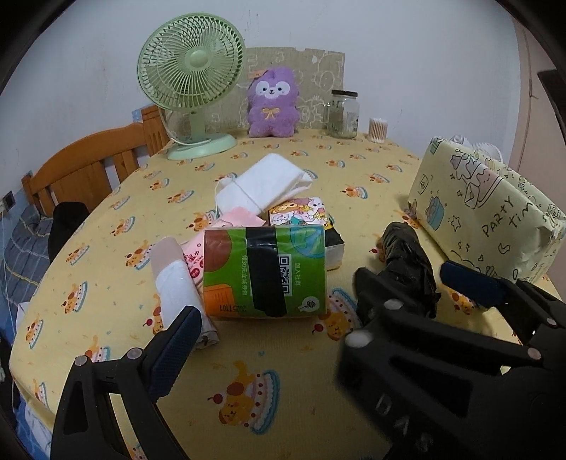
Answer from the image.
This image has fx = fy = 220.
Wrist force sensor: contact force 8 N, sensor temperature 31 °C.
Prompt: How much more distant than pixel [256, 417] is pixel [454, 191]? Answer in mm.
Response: ~62 mm

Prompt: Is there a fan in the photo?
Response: Yes, there is a fan standing at the back of the table.

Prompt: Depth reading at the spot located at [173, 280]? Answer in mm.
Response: ~133 mm

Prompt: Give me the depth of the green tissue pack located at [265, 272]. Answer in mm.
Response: ~120 mm

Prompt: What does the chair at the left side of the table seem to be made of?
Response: The chair seems to be made of wood.

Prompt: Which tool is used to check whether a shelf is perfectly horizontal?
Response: A spirit level

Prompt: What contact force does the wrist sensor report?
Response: 8 N

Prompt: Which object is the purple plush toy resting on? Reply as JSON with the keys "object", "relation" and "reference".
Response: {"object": "purple plush toy", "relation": "on", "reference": "table"}

